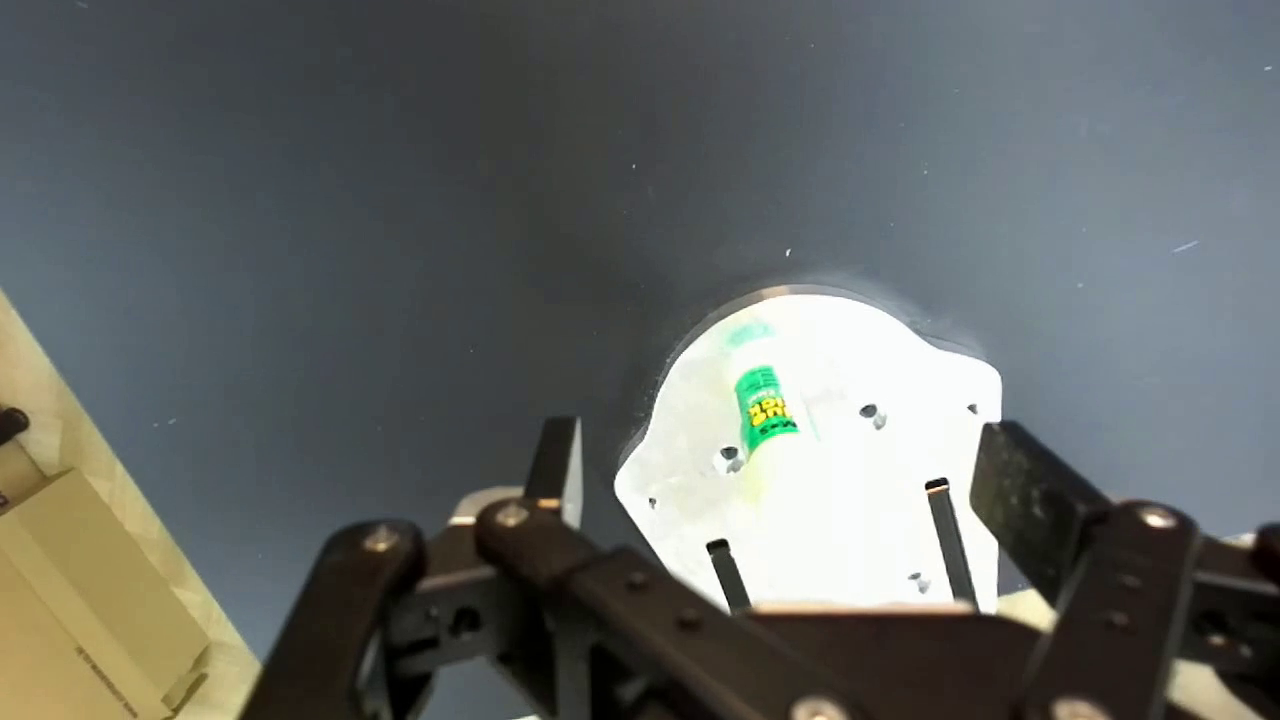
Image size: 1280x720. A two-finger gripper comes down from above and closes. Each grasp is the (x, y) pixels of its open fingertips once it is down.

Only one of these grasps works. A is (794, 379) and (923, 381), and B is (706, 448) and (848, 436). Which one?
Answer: B

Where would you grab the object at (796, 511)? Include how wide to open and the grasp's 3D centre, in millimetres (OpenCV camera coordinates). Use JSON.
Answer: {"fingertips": [[713, 460], [840, 463]], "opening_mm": 46, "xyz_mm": [49, 36, 269]}

